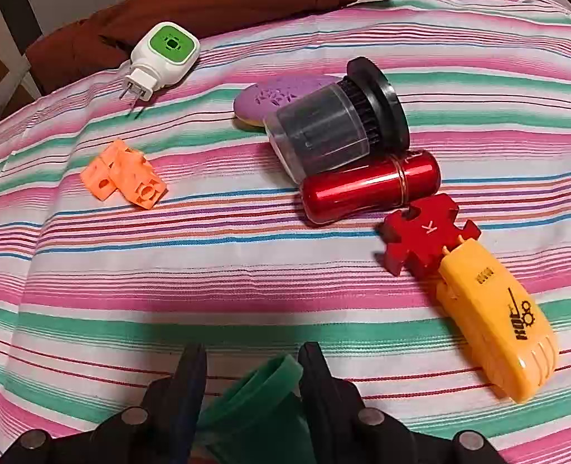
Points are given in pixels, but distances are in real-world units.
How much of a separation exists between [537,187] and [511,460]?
0.495 feet

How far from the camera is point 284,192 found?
19.5 cm

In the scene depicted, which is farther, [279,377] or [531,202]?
[531,202]

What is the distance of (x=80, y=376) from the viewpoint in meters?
0.153

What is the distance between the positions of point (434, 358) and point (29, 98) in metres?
1.465

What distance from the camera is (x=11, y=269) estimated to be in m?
0.213

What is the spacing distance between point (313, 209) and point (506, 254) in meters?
0.105

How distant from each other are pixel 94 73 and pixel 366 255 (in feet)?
1.320

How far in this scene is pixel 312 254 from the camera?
0.171m

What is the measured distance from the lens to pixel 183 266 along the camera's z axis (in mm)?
179

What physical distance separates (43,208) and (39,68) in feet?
0.848

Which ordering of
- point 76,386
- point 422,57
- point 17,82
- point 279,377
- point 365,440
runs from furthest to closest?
point 17,82, point 422,57, point 76,386, point 279,377, point 365,440

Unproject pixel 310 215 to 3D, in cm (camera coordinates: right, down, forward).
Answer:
(1.3, -0.8, 16.9)

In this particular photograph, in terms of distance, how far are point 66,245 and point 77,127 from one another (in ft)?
0.528

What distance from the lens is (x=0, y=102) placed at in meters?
0.591

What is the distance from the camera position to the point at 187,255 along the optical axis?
0.182 metres

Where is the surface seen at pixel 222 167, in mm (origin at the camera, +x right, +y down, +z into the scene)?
(-39, -41, 211)

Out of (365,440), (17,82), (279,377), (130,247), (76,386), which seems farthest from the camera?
(17,82)

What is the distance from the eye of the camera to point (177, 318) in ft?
0.535

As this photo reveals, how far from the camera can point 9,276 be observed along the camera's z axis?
0.686 ft

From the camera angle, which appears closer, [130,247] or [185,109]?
[130,247]

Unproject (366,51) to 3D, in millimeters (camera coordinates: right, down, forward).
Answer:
(70, -152, 254)

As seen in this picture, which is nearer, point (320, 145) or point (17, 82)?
point (320, 145)
